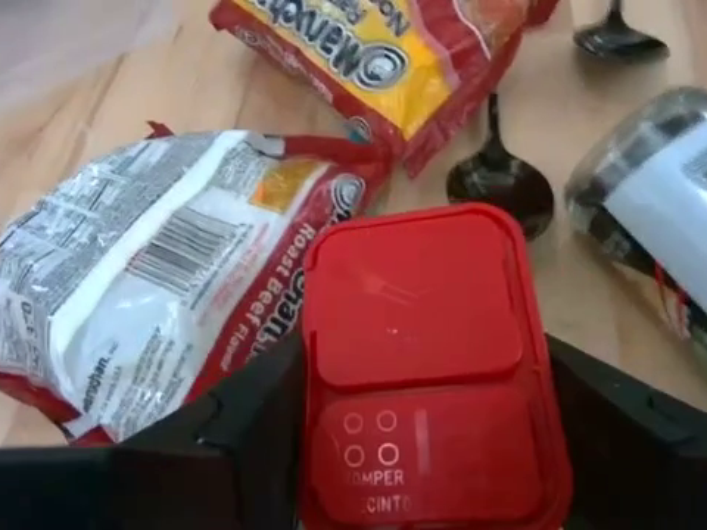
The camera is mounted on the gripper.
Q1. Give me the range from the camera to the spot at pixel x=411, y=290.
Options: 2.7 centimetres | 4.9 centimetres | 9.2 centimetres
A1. 9.2 centimetres

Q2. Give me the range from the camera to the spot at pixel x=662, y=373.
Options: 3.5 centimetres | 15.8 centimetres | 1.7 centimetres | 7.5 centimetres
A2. 15.8 centimetres

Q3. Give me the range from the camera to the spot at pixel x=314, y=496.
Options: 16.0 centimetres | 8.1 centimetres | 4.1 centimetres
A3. 8.1 centimetres

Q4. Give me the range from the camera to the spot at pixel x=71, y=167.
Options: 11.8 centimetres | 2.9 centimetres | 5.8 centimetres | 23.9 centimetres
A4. 23.9 centimetres

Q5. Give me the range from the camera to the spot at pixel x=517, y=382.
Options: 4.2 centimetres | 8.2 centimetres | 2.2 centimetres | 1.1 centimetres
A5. 8.2 centimetres

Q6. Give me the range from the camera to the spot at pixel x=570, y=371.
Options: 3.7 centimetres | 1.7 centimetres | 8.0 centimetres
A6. 8.0 centimetres

